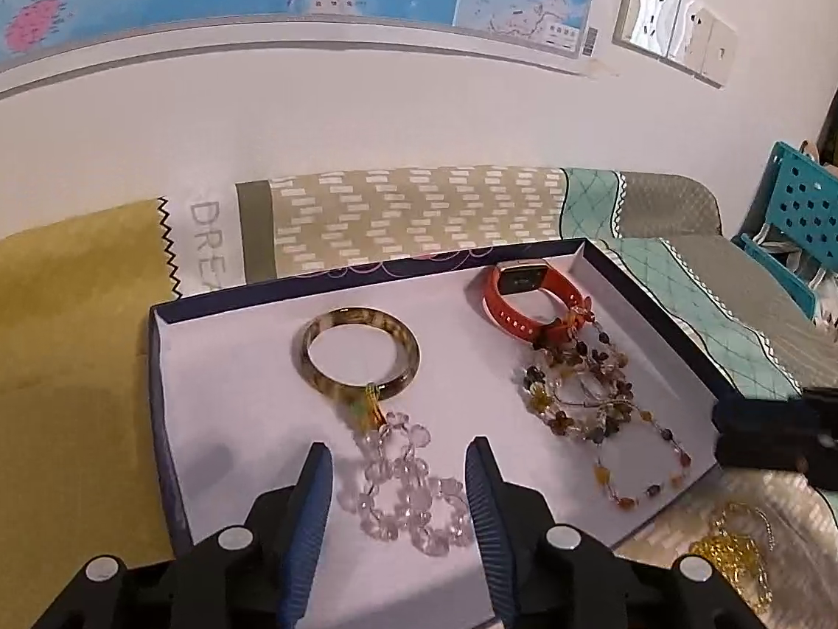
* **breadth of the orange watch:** 7 cm
